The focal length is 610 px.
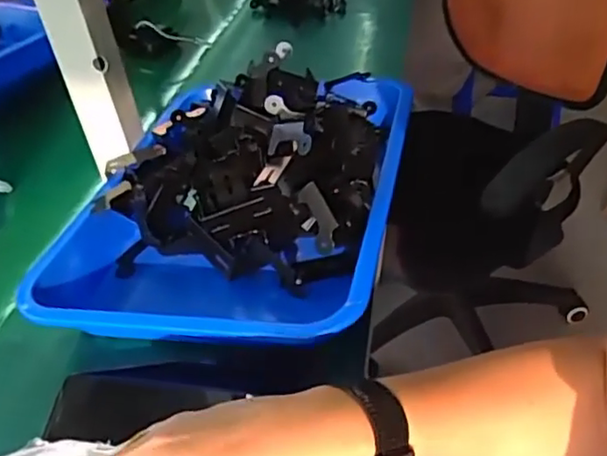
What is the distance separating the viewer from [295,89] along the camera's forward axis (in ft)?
2.02

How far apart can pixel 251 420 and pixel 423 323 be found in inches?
42.11

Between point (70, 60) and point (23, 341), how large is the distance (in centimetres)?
25.2

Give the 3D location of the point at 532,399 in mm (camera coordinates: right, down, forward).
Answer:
(136, 101, 355)

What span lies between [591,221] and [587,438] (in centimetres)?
133.3

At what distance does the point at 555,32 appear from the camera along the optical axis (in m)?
1.27

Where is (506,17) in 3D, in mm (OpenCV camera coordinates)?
(416, -427, 1225)

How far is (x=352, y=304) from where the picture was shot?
40.5cm

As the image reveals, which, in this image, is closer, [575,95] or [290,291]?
[290,291]

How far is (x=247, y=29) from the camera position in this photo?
101.4 centimetres

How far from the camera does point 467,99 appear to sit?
1.75 metres

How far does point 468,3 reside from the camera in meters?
1.18

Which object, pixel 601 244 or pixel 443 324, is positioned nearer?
pixel 443 324

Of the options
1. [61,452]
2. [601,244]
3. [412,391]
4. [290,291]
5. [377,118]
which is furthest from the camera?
[601,244]

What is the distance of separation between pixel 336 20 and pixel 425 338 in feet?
2.32

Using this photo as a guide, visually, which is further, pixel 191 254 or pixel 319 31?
pixel 319 31

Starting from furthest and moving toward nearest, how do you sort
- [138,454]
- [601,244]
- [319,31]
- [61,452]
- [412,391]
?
1. [601,244]
2. [319,31]
3. [61,452]
4. [412,391]
5. [138,454]

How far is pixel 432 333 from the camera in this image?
1.33m

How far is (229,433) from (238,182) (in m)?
0.27

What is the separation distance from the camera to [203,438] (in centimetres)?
29.6

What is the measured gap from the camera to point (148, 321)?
42.7 cm

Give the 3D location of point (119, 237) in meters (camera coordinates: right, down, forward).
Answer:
(-0.159, 0.008, 0.549)

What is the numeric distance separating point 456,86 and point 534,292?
0.65 metres
